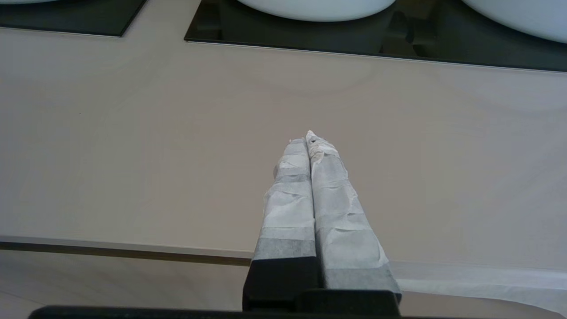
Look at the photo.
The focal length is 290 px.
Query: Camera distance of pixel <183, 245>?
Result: 0.228 metres
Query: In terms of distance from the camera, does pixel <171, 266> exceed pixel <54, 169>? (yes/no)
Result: no
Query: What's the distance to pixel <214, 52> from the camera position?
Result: 0.362 metres
